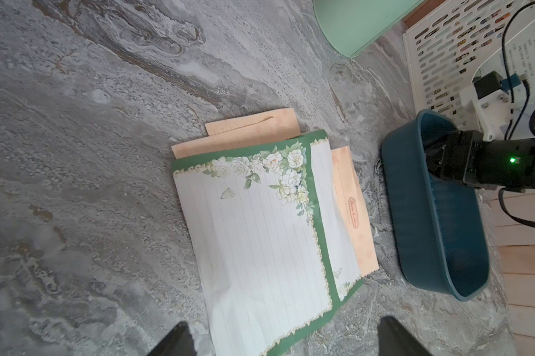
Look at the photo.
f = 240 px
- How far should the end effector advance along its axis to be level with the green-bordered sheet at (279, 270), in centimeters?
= 9.5
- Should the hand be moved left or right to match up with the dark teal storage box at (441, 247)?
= right
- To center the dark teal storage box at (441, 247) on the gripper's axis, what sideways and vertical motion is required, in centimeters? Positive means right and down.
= [18.4, 9.3]
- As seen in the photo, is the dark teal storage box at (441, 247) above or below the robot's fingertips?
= above
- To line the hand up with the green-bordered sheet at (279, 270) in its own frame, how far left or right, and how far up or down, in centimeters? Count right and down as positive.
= [-0.6, 6.2]
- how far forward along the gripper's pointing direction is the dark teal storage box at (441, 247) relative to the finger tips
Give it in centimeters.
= 16.1
